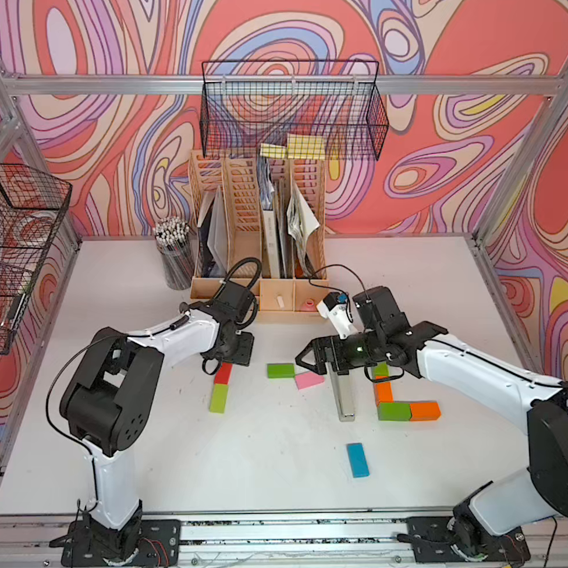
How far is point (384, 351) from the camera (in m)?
0.671
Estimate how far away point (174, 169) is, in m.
1.098
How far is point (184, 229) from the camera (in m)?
0.991
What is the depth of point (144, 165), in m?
1.094
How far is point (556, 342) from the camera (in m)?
0.967
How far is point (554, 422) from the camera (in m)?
0.444
